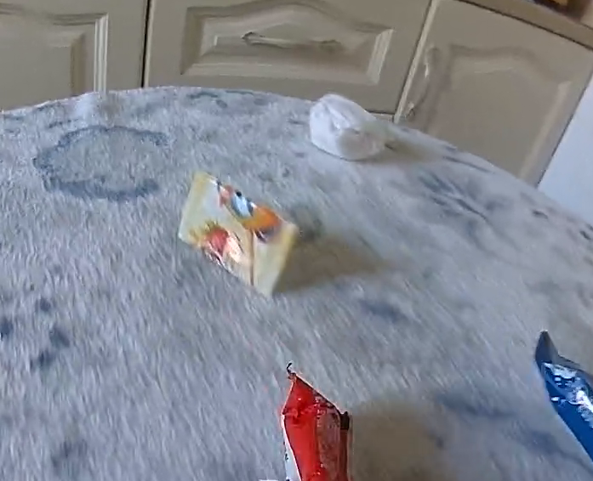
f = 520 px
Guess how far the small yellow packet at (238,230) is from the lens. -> Approximately 0.160 m.
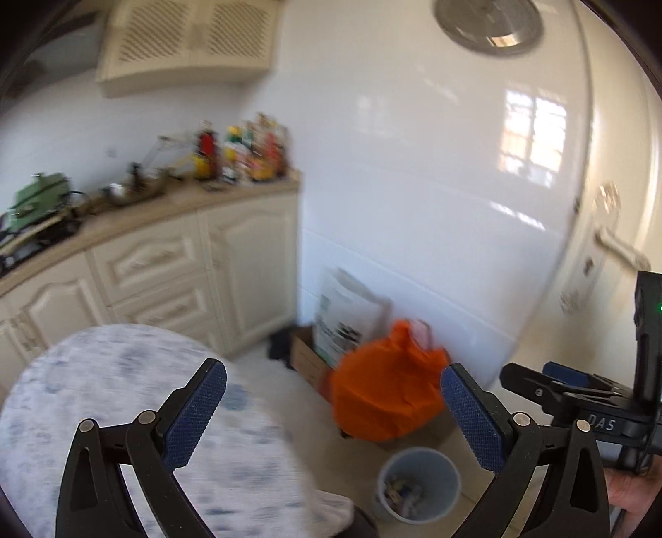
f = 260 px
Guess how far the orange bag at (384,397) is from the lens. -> Approximately 0.661 m.
